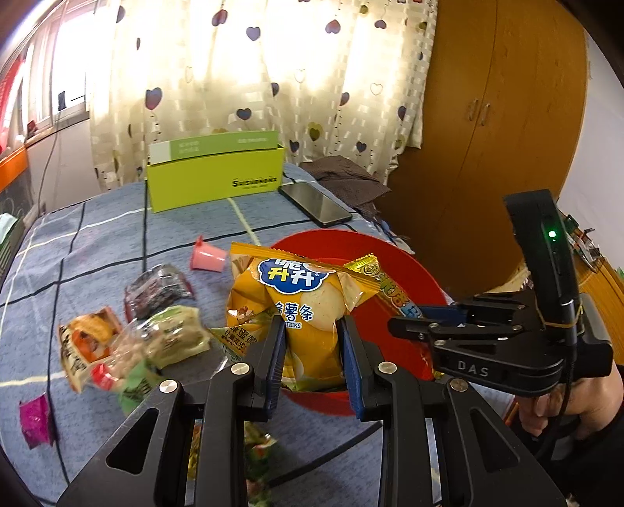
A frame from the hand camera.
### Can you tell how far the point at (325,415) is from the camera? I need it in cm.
About 18.3 cm.

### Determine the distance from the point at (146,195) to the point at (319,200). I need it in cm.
It comes to 37.6 cm.

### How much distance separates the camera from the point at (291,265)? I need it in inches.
Roughly 5.2 in from the viewpoint.

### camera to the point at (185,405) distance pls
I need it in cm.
The point at (185,405) sits about 6.2 cm away.

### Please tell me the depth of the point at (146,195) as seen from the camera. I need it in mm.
I'd estimate 416 mm.

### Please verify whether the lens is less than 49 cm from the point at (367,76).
No

